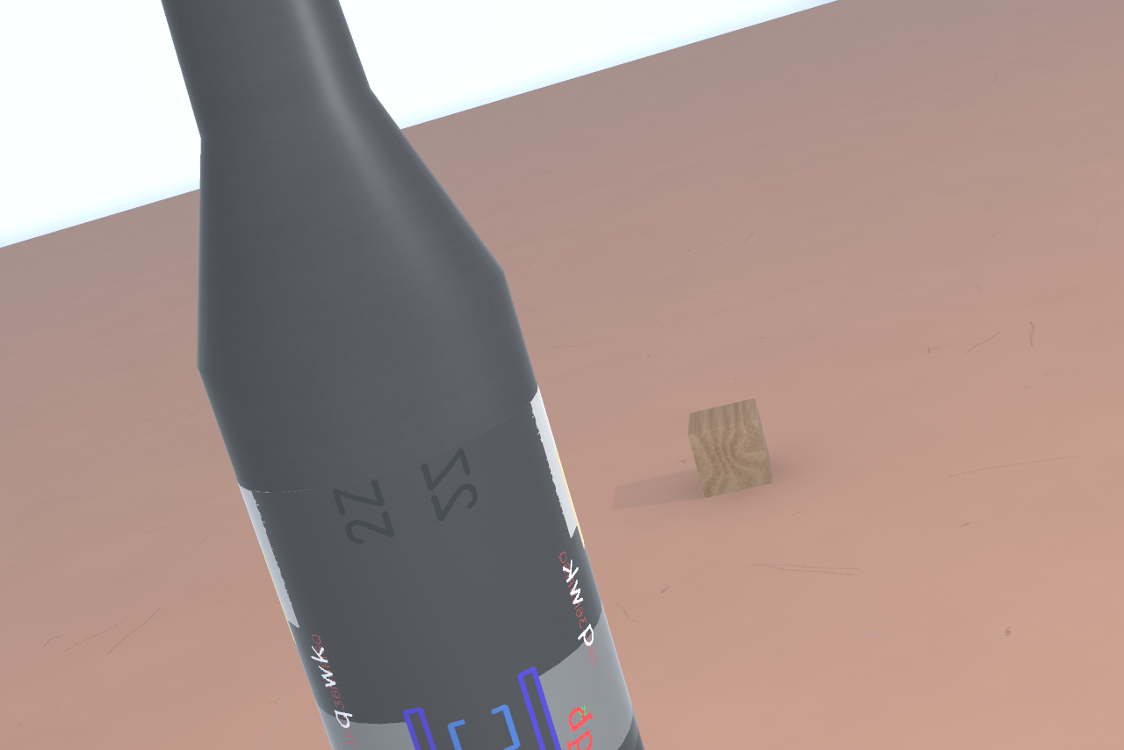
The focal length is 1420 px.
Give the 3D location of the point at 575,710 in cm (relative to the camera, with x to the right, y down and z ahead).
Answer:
(0.3, 6.3, 26.7)

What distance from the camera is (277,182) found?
244 millimetres

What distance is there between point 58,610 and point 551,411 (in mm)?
240

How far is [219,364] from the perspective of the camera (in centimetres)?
25.0

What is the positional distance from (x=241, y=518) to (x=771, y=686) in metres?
0.350

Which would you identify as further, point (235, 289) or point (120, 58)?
point (120, 58)

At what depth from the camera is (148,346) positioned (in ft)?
4.095

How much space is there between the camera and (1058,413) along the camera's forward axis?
50.4cm

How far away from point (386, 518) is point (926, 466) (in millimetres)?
288

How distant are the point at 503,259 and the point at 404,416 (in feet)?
3.044

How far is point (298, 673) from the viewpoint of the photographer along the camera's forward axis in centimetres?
47.0

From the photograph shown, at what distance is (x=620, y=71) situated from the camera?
329.8 cm

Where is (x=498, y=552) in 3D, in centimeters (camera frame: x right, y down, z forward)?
(-1.1, 3.2, 25.5)

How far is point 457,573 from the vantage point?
25.2 centimetres

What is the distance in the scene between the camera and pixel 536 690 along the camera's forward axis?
0.261 metres

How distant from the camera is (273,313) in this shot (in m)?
0.243

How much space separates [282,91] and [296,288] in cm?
3.4

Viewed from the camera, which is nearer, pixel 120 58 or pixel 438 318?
pixel 438 318

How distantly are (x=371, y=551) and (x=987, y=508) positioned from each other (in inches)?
10.08

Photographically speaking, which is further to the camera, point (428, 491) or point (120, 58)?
point (120, 58)

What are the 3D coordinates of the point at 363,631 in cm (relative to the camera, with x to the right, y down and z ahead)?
(-3.6, 4.6, 25.5)
